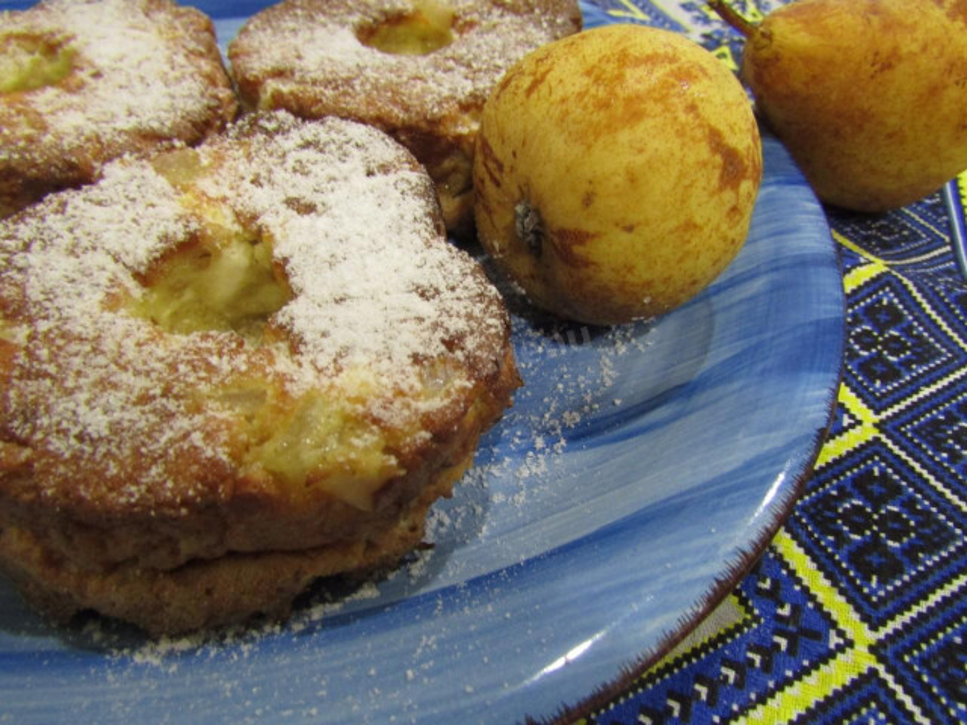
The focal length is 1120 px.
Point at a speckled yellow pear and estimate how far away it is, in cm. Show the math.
Location: (615, 174)
Edges: (546, 307), (685, 38)
Span in the image = sqrt((685 - 546)**2 + (307 - 38)**2) = 303 px
True span ~ 6.5 cm
Depth = focal length * true span / span in the image = 1120 * 6.5 / 303 = 24.0 cm
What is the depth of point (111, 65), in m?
0.28
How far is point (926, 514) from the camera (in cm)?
25.8
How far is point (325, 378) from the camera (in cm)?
20.7
